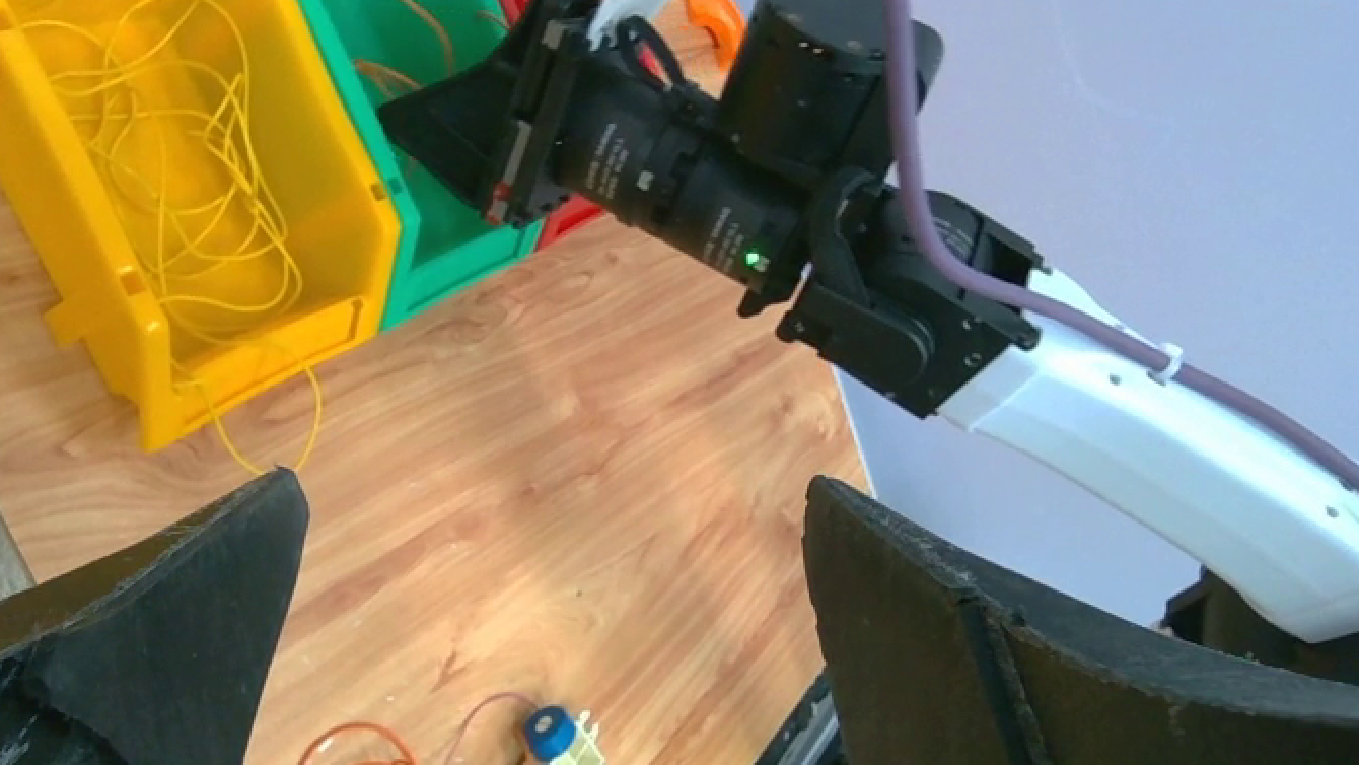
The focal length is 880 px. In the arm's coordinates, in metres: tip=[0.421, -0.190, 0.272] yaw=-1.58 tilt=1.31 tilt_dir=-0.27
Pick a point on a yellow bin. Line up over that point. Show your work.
Yellow bin: pixel (96, 78)
Going straight down, the gripper lands at: (74, 587)
Error right in the image ≈ -0.031 m (measured in the arm's xy plane; from this camera angle, the point appears right of the landing spot)
Error up in the image ≈ 0.205 m
Image right, in the arm's axes = (cos(yaw), sin(yaw)) = (cos(-1.58), sin(-1.58)) = (-0.009, -1.000)
Image up, in the arm's axes = (-sin(yaw), cos(yaw)) = (1.000, -0.009)
Move = error right × image right + error up × image up = -0.031 × (-0.009, -1.000) + 0.205 × (1.000, -0.009) = (0.205, 0.029) m
Target = tip + move = (0.421, -0.190) + (0.205, 0.029) = (0.626, -0.161) m
Length of the move = √(0.205² + 0.029²) = 0.207 m
Lined up before the move (within 0.02 m)? 0.207 ≥ 0.02, so no
